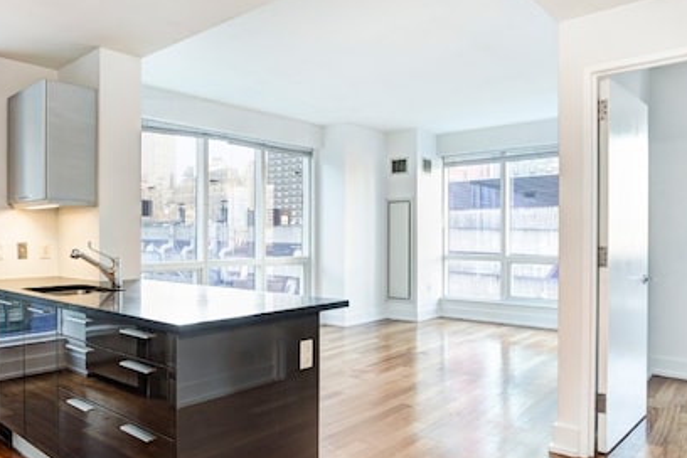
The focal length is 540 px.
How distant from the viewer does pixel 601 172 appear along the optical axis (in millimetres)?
3103

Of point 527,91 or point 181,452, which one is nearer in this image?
point 181,452

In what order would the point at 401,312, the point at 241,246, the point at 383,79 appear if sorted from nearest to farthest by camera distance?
the point at 383,79 < the point at 241,246 < the point at 401,312

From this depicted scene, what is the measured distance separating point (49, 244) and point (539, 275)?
604 centimetres

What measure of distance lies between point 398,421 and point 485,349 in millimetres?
2609

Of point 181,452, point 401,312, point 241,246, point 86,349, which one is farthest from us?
point 401,312

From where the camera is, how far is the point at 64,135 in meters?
3.15

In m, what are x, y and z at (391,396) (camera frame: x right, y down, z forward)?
(0.34, 1.25, 4.02)

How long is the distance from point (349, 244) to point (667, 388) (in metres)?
3.77

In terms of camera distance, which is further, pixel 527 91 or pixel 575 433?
pixel 527 91

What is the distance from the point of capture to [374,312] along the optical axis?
756 cm

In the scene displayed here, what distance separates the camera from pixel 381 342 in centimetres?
602

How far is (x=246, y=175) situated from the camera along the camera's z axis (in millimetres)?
6442

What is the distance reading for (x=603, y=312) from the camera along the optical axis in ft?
10.1

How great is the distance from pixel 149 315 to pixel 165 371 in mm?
219

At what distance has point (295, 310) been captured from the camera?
6.80ft

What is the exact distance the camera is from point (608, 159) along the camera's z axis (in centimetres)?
309

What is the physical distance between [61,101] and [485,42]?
2999mm

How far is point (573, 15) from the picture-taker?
9.95 feet

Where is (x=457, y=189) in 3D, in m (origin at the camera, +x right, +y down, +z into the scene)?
(1.65, -0.58, 8.18)

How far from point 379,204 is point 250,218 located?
2.06 metres

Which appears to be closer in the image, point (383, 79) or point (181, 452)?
point (181, 452)

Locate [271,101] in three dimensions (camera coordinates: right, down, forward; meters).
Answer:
(-0.81, -1.40, 5.89)
